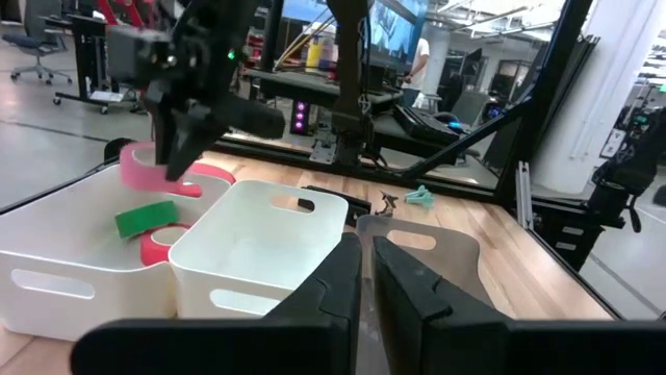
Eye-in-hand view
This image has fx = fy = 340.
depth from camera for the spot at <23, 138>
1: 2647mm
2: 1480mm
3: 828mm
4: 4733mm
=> 1
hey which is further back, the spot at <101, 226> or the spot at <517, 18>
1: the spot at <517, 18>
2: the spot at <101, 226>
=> 1
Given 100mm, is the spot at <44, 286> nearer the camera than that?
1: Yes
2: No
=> 2
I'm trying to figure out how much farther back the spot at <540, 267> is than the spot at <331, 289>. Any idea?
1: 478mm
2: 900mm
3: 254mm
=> 1
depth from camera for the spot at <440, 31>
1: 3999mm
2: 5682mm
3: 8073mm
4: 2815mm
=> 1
